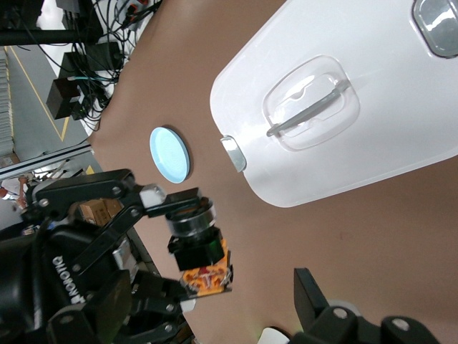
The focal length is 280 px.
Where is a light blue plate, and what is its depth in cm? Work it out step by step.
Location: (169, 152)
Endpoints: (160, 127), (179, 182)
Size in pixels = √((179 − 160)² + (182 − 127)²) = 58 px
Physical size ≈ 18.0 cm
Depth = focal length × physical size ÷ size in pixels = 280 × 18.0 ÷ 58 = 86.9 cm
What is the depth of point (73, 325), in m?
0.100
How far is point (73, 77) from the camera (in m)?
1.030
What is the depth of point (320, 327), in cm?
9.6
